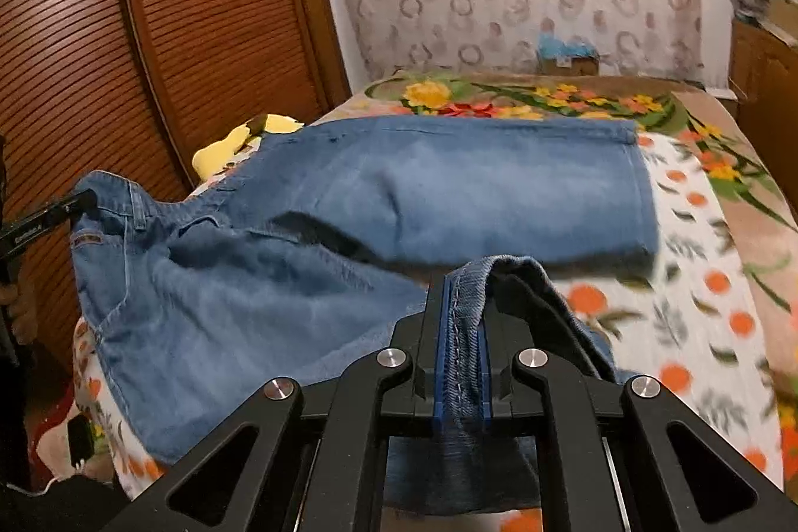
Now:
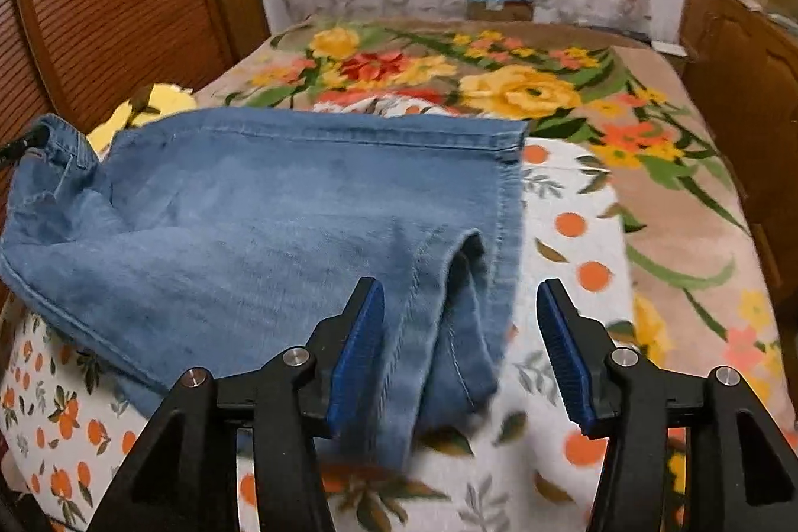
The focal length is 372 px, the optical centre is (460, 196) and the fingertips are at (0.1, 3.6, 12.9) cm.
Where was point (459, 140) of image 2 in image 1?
[596, 132]
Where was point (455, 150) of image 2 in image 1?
[595, 139]
